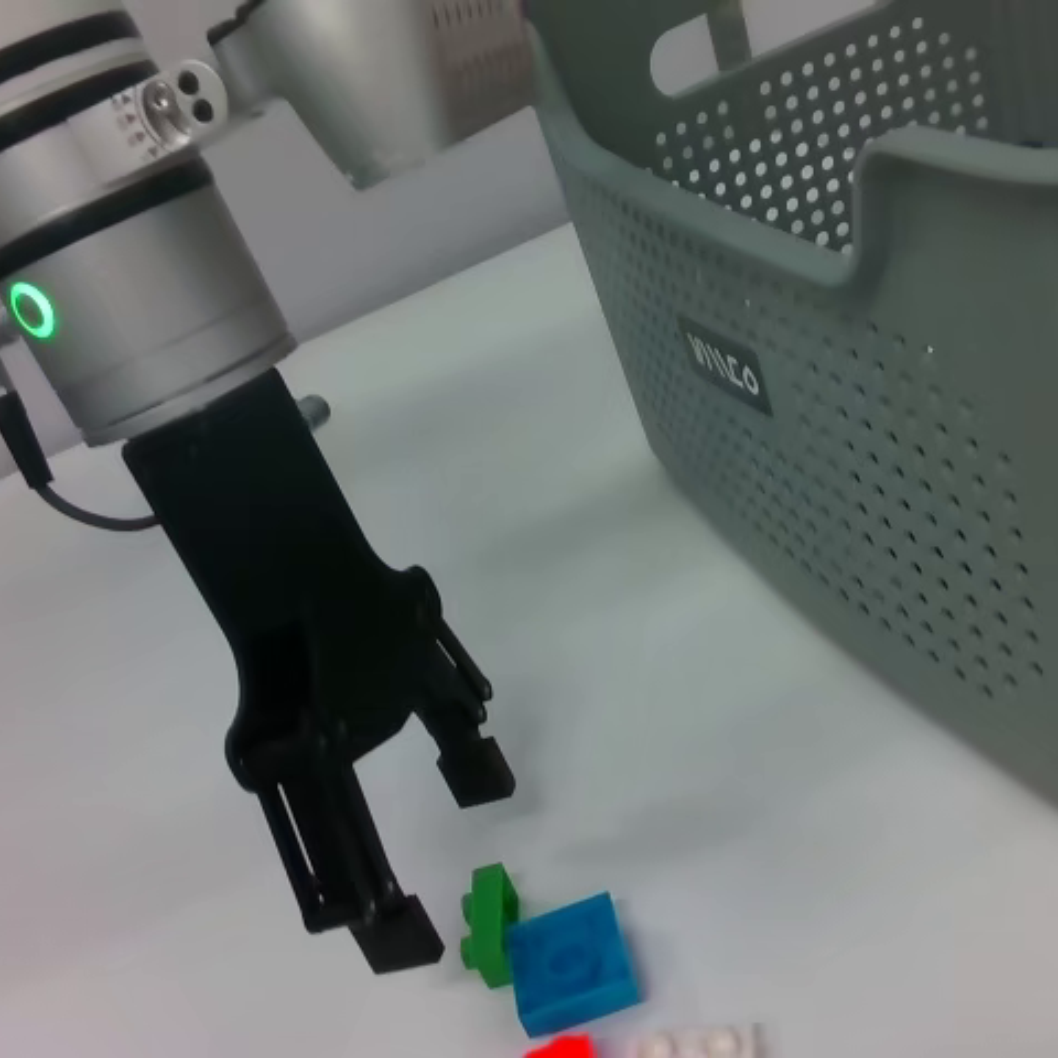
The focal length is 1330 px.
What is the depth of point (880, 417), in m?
0.33
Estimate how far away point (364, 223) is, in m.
0.83
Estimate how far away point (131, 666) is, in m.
0.58
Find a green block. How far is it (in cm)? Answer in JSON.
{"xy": [486, 922], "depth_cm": 37.6}
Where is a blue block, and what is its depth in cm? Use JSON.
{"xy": [571, 966], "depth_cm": 36.0}
